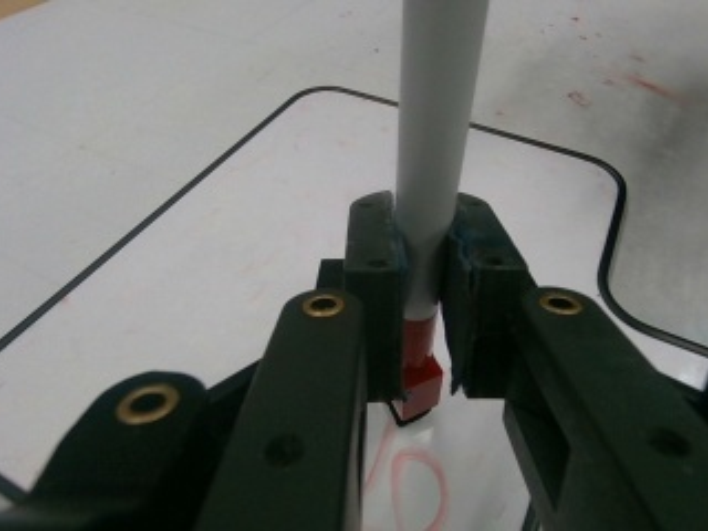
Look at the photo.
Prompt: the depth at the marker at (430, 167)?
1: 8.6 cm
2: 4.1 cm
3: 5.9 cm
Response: 1

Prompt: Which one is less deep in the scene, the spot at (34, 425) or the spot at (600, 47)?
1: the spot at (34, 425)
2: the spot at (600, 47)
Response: 1

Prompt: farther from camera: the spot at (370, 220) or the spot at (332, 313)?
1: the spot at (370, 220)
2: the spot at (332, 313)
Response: 1

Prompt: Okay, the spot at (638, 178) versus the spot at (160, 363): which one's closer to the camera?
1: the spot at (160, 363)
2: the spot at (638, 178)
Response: 1

